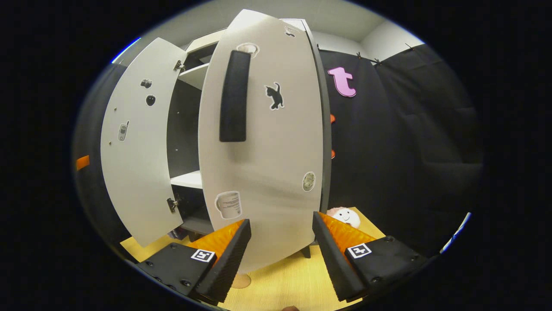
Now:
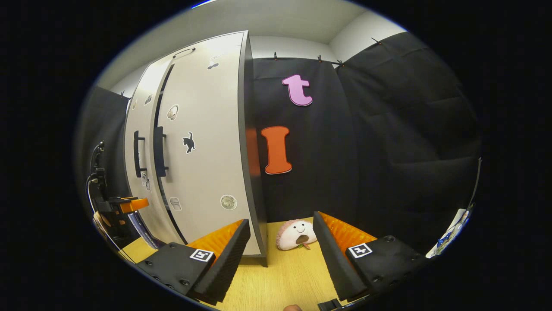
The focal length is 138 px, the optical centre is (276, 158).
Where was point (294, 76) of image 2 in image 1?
[339, 68]
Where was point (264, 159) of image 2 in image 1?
hidden
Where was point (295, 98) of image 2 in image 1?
[341, 89]
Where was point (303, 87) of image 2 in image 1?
[347, 79]
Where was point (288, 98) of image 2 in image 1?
[334, 88]
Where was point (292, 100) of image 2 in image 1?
[338, 90]
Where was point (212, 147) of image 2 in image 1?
[294, 119]
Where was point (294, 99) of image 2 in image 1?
[340, 89]
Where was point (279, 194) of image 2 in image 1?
hidden
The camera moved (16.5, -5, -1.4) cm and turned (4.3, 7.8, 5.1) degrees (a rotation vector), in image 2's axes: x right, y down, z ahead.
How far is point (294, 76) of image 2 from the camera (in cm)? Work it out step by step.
Match in image 1: (339, 68)
Lens distortion: too large to triangulate
Estimated depth ≈ 92.8 cm
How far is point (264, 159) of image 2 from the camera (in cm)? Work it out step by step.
Match in image 1: hidden, so can't triangulate
Estimated depth ≈ 88.3 cm
